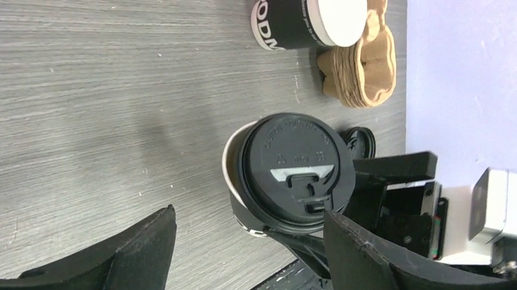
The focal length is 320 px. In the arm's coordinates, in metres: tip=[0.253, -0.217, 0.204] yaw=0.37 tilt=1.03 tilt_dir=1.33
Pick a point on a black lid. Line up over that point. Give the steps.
Black lid: at (295, 169)
Spot straight below the gripper: (107, 182)
Offset right in the image ≈ 0.068 m
Offset up in the image ≈ 0.017 m
Image right, in the arm's axes = (cos(yaw), sin(yaw)) = (cos(0.37), sin(0.37)) = (0.932, 0.362)
Image up, in the arm's axes = (-sin(yaw), cos(yaw)) = (-0.362, 0.932)
Move = offset right × image right + offset up × image up = 0.068 × (0.932, 0.362) + 0.017 × (-0.362, 0.932) = (0.057, 0.040) m
Target = tip + move = (0.253, -0.217) + (0.057, 0.040) = (0.310, -0.177) m
Length of the move = √(0.057² + 0.040²) = 0.070 m
Lined up before moving (within 0.02 m)? 0.070 ≥ 0.02, so no
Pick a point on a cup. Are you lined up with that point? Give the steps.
Cup: at (293, 23)
Spot straight below the gripper: (107, 182)
Offset right in the image ≈ 0.170 m
Offset up in the image ≈ 0.161 m
Image right, in the arm's axes = (cos(yaw), sin(yaw)) = (cos(0.37), sin(0.37)) = (0.932, 0.362)
Image up, in the arm's axes = (-sin(yaw), cos(yaw)) = (-0.362, 0.932)
Move = offset right × image right + offset up × image up = 0.170 × (0.932, 0.362) + 0.161 × (-0.362, 0.932) = (0.100, 0.212) m
Target = tip + move = (0.253, -0.217) + (0.100, 0.212) = (0.353, -0.005) m
Length of the move = √(0.100² + 0.212²) = 0.234 m
Lined up (within 0.02 m)? 0.234 ≥ 0.02, so no
